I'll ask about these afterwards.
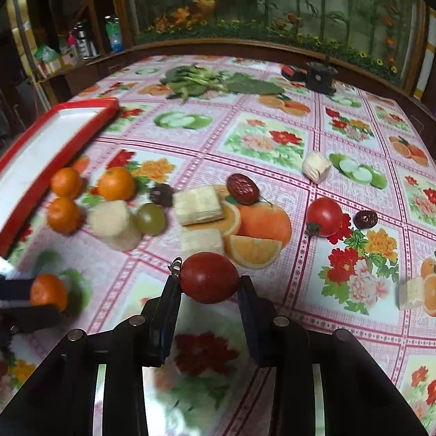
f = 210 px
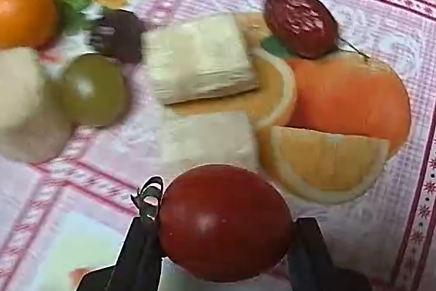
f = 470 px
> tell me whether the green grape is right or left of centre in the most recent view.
Left
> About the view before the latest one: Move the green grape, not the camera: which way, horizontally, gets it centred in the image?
Right
